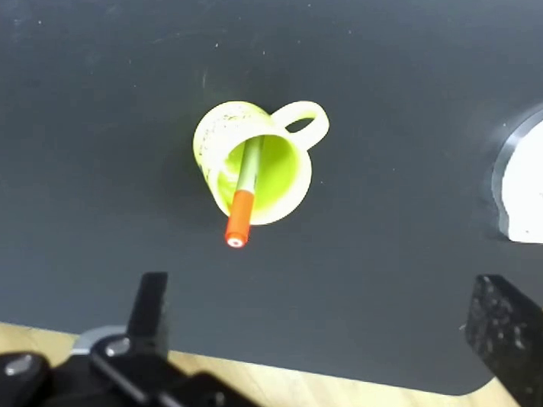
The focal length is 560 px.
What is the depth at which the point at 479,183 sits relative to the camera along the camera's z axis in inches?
26.28

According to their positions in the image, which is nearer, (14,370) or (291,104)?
(14,370)

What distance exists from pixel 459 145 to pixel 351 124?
5.29 inches

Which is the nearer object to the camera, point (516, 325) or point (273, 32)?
point (516, 325)

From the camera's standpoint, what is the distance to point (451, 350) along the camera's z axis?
77.9cm

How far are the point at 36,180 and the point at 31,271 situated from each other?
3.95 inches

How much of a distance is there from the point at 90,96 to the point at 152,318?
1.335 feet

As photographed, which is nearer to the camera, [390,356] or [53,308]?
[53,308]

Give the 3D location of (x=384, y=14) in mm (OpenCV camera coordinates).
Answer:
(104, -177, 547)

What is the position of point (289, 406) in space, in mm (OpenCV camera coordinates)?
(56, 645, 1756)

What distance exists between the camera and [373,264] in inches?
26.44

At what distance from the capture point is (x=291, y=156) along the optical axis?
495mm

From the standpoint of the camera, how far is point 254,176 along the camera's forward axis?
0.488m

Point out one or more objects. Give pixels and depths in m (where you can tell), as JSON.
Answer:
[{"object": "marker", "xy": [239, 213], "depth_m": 0.459}, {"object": "cup handle", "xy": [312, 124]}]

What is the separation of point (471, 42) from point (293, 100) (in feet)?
0.623

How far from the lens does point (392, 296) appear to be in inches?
27.71

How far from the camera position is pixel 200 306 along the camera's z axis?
623mm

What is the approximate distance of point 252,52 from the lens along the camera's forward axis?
0.521m
